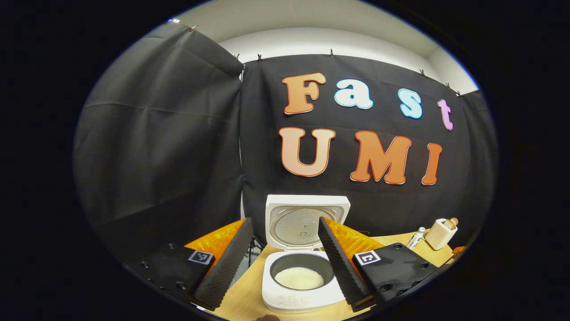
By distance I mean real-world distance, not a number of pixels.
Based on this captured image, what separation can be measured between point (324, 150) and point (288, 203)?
0.49m

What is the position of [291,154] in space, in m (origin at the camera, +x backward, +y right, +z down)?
(-0.819, 0.036, -0.039)

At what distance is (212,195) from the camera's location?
670mm

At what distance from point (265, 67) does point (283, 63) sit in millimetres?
135

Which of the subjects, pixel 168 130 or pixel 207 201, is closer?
pixel 168 130

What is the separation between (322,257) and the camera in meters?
0.35

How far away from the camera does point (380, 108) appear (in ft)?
1.96

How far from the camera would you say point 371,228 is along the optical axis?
665 millimetres

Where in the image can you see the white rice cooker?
(285, 298)

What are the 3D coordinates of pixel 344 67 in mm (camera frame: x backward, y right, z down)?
(-629, 355, -642)

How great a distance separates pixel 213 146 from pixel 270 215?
522mm

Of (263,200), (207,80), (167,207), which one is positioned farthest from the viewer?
(263,200)

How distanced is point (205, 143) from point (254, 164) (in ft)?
1.23

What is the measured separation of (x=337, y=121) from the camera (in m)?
0.70

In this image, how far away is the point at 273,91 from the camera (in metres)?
0.79

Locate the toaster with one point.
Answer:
(440, 233)

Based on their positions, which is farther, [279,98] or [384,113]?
[279,98]

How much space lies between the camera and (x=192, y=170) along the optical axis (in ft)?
1.75

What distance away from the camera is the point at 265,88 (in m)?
0.81
